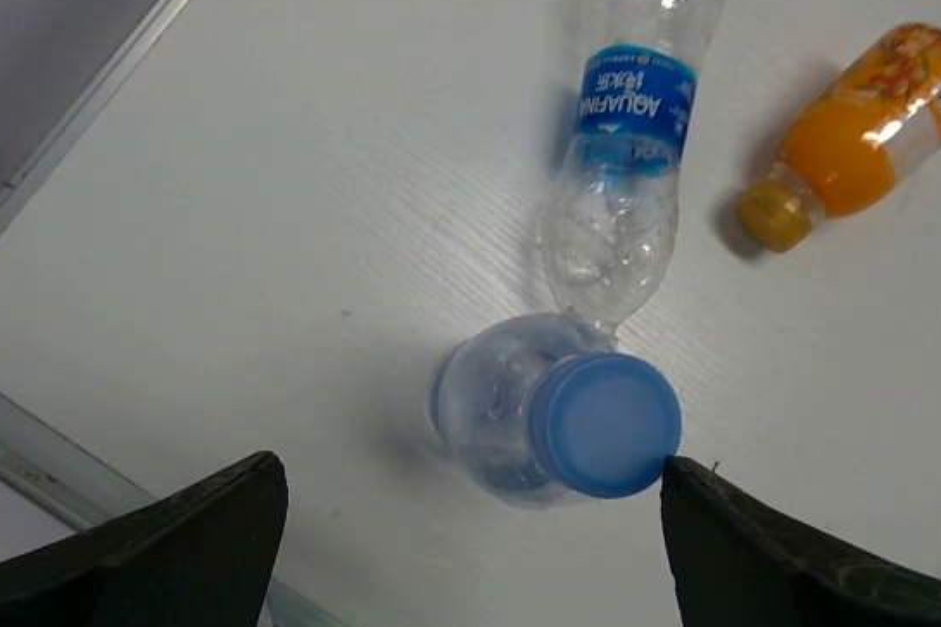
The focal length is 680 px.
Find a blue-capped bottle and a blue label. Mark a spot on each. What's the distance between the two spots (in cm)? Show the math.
Blue-capped bottle: at (613, 211), depth ≈ 32.5 cm
Blue label: at (636, 90), depth ≈ 31.4 cm
Offset across the image ≈ 5.5 cm
Depth offset = 32.5 - 31.4 = 1.1 cm
Total distance = √(offset across the image² + depth offset²) = √(5.5² + 1.1²) = 5.6 cm
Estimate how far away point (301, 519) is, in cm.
35.3
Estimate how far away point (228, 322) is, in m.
0.344
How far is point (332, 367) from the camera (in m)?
0.352
